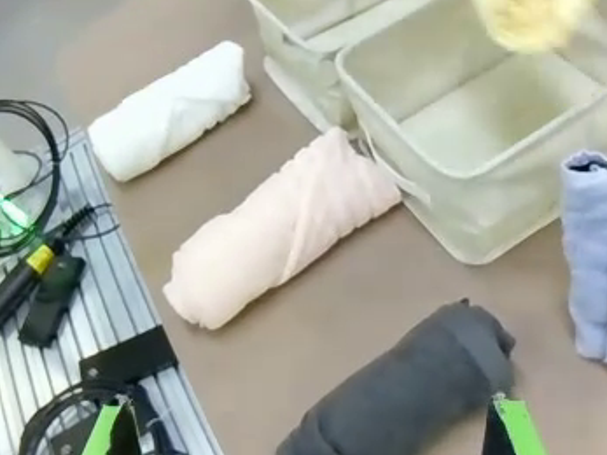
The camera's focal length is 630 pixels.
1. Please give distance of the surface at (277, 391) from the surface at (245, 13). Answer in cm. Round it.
Approx. 61 centimetres
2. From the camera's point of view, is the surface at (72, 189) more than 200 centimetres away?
No
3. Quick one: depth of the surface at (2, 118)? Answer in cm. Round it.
Approx. 264 centimetres
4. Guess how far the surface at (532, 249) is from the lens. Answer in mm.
Approx. 574 millimetres
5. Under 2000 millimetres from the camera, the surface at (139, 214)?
Yes
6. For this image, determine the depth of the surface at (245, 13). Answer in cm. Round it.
Approx. 94 centimetres
